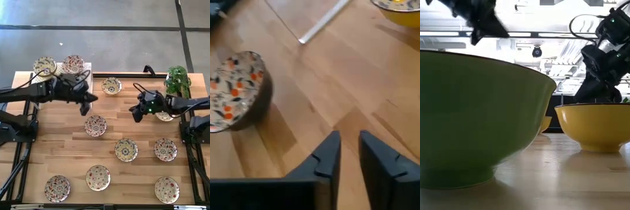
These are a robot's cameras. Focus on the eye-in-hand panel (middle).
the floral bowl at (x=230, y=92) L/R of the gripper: left
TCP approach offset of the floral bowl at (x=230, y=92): 19 cm
